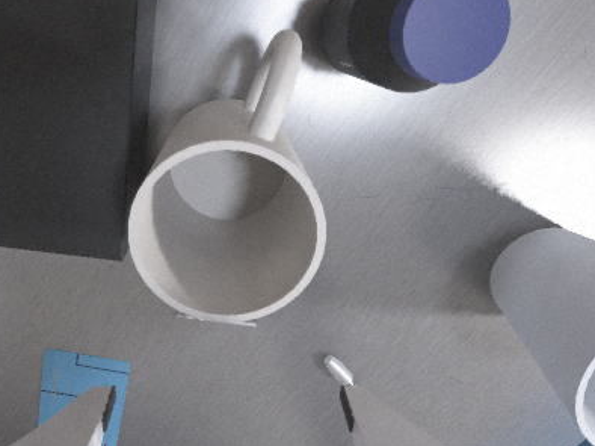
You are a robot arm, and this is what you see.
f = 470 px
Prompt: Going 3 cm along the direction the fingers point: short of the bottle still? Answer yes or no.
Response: No

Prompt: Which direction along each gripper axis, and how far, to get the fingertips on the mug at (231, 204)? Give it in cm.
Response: Right 0.2 cm; up 2.2 cm; forward 11.7 cm

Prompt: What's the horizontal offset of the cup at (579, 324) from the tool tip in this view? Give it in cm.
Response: Right 14.9 cm

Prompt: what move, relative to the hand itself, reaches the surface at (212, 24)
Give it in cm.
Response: Left 0.8 cm; up 11.2 cm; forward 12.2 cm

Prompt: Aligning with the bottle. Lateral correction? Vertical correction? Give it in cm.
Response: Right 5.3 cm; up 11.3 cm

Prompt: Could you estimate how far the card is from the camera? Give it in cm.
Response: ~30.5 cm

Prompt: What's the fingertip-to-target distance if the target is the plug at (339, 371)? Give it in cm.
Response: ~15.5 cm

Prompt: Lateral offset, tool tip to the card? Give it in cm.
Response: Left 10.0 cm

